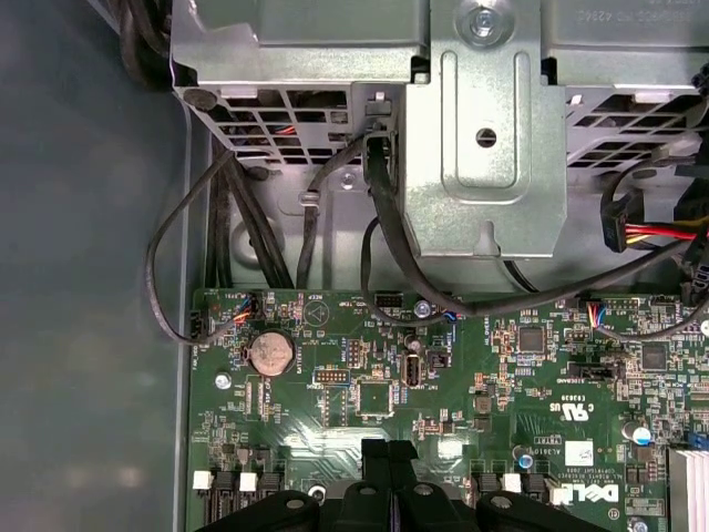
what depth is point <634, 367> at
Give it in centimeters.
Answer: Depth: 20.6 centimeters.
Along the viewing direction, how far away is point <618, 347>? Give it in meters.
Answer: I'd say 0.206 meters.
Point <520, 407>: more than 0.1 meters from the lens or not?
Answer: Yes
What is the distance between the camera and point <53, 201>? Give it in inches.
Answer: I'd say 4.8 inches.
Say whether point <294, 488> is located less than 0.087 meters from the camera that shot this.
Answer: No
